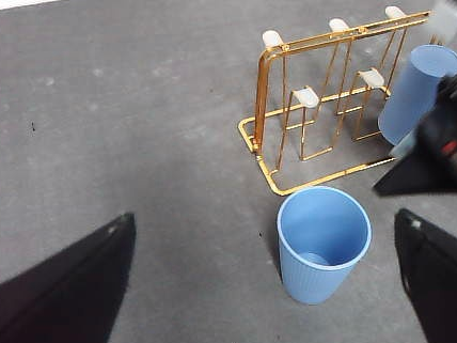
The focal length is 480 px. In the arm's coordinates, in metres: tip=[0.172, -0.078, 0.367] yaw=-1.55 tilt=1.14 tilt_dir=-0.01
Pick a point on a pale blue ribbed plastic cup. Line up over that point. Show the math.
Pale blue ribbed plastic cup: pixel (322, 223)
Going straight down, the gripper lands: below the image
Gap right in the image ≈ 0.077 m
Gap up in the image ≈ 0.201 m
Image right, in the arm's axes = (cos(yaw), sin(yaw)) = (cos(-1.55), sin(-1.55)) = (0.021, -1.000)
Image up, in the arm's axes = (-sin(yaw), cos(yaw)) = (1.000, 0.021)
Move = gap right × image right + gap up × image up = 0.077 × (0.021, -1.000) + 0.201 × (1.000, 0.021) = (0.203, -0.073) m
New position = tip + move = (0.172, -0.078) + (0.203, -0.073) = (0.375, -0.151) m
Length of the move = √(0.203² + (-0.073)²) = 0.216 m
Lined up before moving (within 0.02 m)? 0.216 ≥ 0.02, so no
